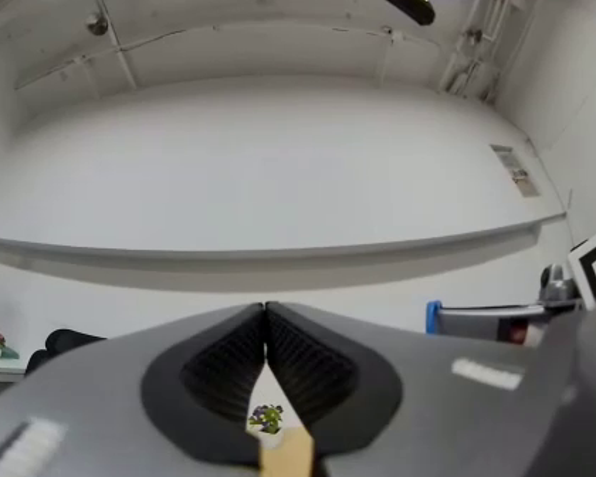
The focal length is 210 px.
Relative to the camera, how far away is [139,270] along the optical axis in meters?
0.874

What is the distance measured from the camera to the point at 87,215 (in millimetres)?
777

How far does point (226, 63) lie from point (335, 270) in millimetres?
1728

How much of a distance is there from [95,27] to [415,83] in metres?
2.766

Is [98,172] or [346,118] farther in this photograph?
[346,118]

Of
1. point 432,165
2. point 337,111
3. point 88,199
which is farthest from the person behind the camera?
point 337,111

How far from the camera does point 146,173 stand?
3.043 ft

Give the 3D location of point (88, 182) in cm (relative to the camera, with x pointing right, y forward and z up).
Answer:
(-120.8, 85.1, 28.5)

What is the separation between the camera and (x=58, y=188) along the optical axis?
795 mm

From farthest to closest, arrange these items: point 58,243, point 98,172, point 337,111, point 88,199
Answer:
point 337,111 → point 98,172 → point 88,199 → point 58,243

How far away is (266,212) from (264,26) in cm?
139.1

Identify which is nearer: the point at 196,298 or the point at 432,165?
the point at 196,298

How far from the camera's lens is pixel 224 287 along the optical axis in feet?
3.026

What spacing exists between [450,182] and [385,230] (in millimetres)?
640

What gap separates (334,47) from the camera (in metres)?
1.316

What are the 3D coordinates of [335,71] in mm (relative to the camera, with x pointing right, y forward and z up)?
(385, 1520, 1406)

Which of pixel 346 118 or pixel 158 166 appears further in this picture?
pixel 346 118

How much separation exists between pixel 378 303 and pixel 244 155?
0.986m

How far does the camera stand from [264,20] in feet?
3.459

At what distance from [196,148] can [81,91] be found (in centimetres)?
163.1

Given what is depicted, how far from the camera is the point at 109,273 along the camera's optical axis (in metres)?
0.835

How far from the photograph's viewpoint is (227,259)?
936 millimetres

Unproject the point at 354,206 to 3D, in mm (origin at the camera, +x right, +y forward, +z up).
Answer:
(266, 1008, 146)
